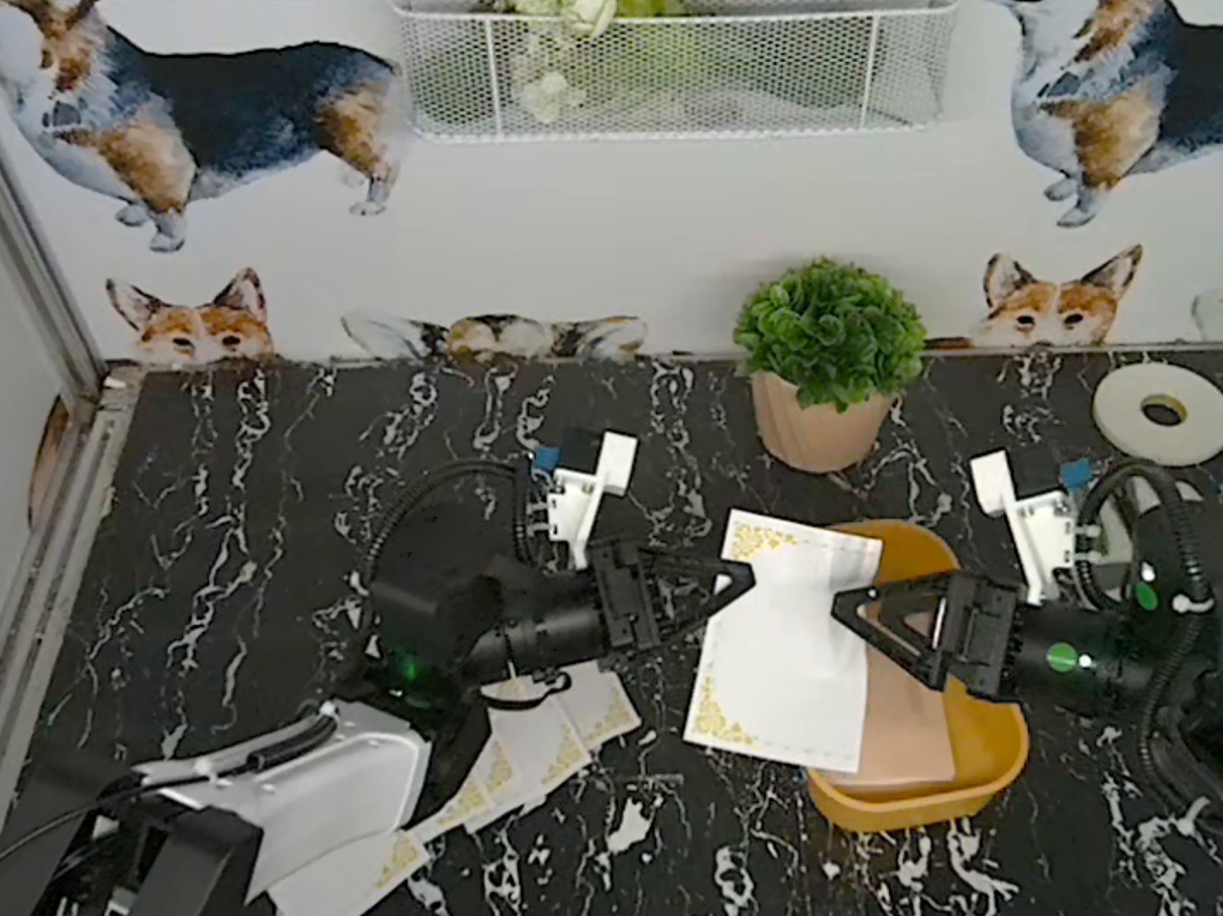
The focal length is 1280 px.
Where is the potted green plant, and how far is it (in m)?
(824, 346), 1.013 m
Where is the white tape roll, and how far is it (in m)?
(1119, 401), 1.210 m
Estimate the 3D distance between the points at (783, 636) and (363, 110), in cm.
58.2
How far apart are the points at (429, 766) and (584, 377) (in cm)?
61.4
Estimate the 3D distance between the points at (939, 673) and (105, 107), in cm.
81.6
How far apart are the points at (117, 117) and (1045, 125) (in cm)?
78.0
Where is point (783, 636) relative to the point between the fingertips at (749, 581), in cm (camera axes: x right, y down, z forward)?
2.1, 3.3, -0.4
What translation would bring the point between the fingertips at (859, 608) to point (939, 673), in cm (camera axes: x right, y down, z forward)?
2.8, 2.5, -8.9
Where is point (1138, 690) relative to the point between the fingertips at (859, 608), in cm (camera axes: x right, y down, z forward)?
12.8, 3.2, -10.2
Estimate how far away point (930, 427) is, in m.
1.19
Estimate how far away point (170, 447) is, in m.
1.19
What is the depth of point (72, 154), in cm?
108.8
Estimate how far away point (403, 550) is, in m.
0.68
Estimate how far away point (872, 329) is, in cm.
102.2
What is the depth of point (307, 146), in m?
1.09
